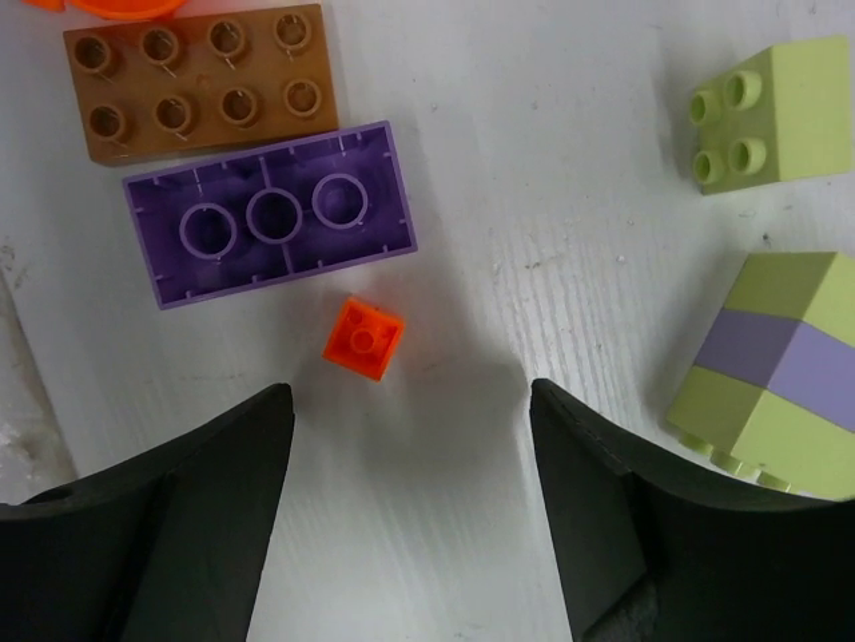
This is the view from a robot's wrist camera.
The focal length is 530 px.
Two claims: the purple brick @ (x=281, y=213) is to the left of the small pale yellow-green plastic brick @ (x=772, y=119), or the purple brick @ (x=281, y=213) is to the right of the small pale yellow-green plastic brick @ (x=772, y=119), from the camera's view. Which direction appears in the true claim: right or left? Left.
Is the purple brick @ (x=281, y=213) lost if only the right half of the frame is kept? Yes.
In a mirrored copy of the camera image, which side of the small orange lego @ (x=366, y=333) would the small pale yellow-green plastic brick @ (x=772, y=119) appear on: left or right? Left.
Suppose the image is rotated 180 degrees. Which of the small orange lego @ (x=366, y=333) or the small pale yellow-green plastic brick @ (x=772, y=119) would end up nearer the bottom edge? The small pale yellow-green plastic brick.
